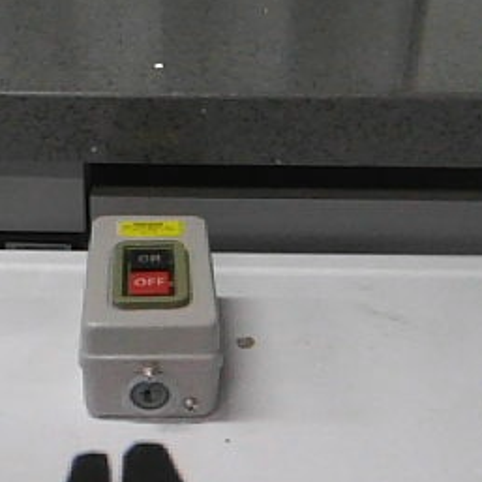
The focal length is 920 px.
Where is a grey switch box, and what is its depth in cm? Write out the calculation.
Location: (149, 317)
Endpoints: (83, 316), (218, 316)
Size in pixels = 218 − 83 = 135 px
True size ≈ 5.5 cm
Distance = focal length × true size ÷ size in pixels = 920 × 5.5 ÷ 135 = 37.5 cm
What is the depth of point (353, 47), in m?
0.542
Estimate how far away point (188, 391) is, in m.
0.384
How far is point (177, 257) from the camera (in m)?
0.414
